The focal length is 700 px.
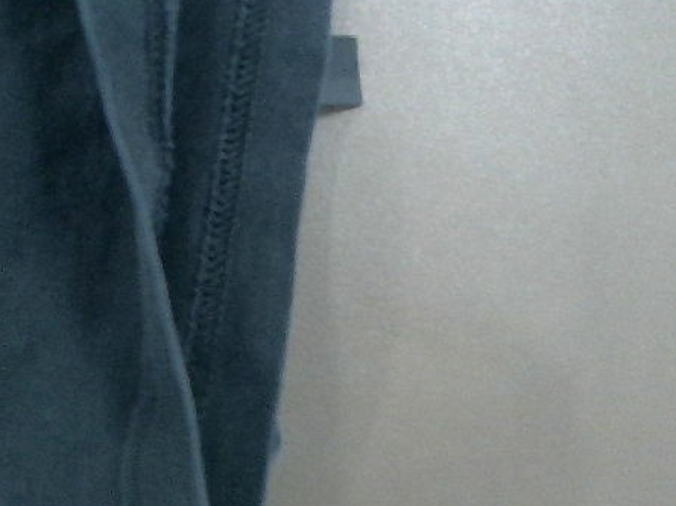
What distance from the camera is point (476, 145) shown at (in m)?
0.174

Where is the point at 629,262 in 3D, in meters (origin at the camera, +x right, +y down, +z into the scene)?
(0.075, 0.002, 0.180)

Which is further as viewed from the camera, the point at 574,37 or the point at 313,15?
the point at 574,37

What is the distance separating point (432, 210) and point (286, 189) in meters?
0.038

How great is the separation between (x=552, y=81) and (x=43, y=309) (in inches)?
5.19

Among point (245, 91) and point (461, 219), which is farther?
point (461, 219)

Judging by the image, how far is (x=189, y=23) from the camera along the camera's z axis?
0.151 meters

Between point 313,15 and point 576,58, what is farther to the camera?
point 576,58

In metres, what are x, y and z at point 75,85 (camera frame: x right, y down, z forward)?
(-0.054, -0.035, 0.146)

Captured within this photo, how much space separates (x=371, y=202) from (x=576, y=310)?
2.34 inches

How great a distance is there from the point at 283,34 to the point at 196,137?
3.0 cm

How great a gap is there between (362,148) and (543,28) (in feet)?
0.190

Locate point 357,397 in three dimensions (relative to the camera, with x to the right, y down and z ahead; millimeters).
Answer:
(5, 34, 166)

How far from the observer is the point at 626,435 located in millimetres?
178

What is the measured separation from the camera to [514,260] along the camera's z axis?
0.572 ft

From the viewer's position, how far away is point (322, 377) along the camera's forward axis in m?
0.165

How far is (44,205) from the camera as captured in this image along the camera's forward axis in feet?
0.478

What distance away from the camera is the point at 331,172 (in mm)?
167

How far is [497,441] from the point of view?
172mm

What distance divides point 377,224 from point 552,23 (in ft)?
0.230

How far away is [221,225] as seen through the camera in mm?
149
